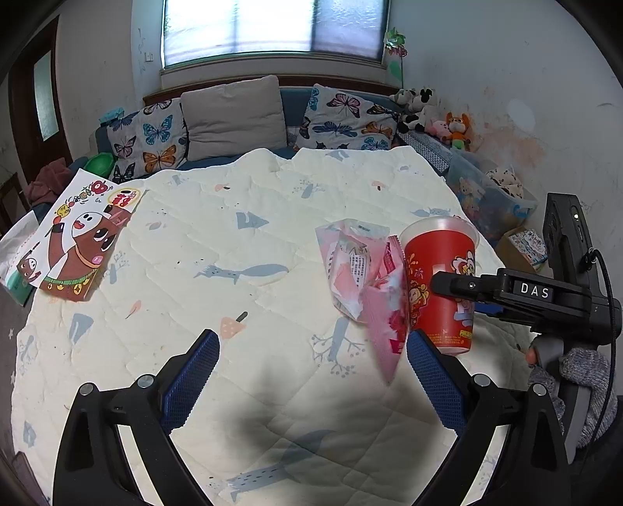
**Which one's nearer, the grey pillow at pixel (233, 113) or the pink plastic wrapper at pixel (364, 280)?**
pink plastic wrapper

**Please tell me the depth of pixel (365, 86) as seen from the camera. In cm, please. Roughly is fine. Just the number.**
145

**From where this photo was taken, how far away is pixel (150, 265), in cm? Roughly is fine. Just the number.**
25

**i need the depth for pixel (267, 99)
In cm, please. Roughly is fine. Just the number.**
112

